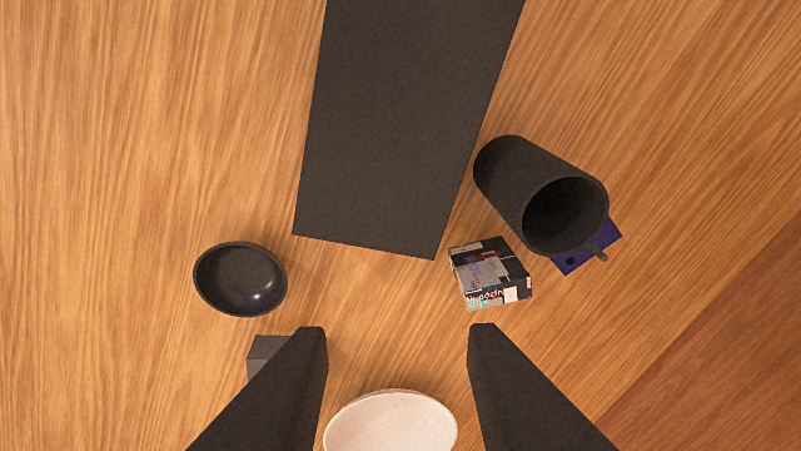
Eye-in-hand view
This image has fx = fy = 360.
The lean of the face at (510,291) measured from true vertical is 90°.
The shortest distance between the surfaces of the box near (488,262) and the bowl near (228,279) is 16 cm.
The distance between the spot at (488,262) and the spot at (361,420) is 29 cm.
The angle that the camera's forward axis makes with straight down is 27°.
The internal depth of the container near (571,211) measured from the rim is 11 cm.
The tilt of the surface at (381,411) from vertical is 90°.
